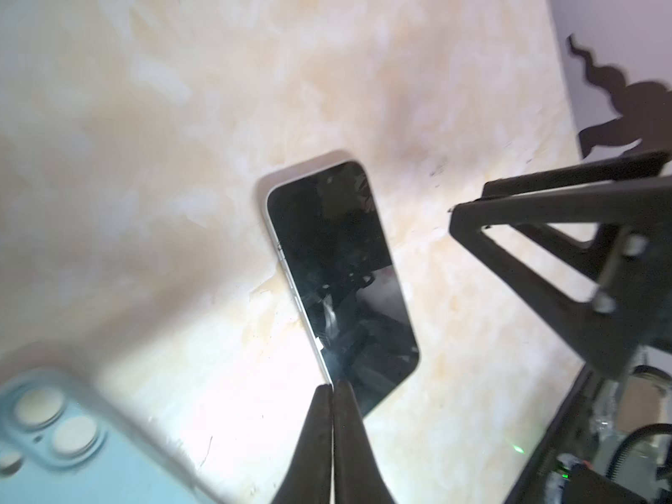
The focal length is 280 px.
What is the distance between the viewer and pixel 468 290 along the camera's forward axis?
0.248 m

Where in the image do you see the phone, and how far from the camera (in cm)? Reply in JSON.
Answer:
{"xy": [338, 270], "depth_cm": 17.2}

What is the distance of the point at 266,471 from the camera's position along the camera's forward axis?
15.9cm

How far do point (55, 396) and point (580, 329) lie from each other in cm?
20.7

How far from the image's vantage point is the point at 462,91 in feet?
0.790

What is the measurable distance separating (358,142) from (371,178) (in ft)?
0.080

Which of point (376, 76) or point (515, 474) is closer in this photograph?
point (376, 76)

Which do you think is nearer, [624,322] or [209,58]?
[624,322]

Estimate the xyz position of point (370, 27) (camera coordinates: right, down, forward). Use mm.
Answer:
(23, -145, 189)

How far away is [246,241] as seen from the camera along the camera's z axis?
150mm

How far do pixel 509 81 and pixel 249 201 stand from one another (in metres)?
0.284

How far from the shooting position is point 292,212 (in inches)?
6.11

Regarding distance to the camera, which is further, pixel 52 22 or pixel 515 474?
pixel 515 474

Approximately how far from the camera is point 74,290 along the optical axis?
11.4 centimetres

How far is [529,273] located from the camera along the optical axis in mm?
125

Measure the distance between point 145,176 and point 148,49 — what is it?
0.180ft

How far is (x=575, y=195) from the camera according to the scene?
0.105 m

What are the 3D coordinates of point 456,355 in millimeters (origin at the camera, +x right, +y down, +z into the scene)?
(101, 81, 241)
